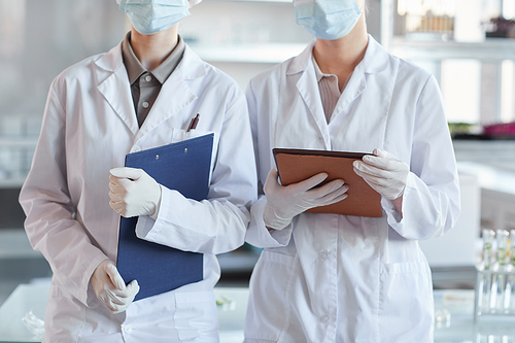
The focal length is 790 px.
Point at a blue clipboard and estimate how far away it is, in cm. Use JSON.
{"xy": [153, 255], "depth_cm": 155.6}
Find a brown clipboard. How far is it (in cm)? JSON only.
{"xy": [335, 170], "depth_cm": 147.3}
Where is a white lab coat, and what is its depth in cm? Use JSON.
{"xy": [350, 248], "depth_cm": 158.2}
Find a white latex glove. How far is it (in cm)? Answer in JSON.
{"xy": [298, 198], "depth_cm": 152.0}
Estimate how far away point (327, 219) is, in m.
1.613
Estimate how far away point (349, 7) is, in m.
1.574
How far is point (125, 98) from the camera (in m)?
1.605
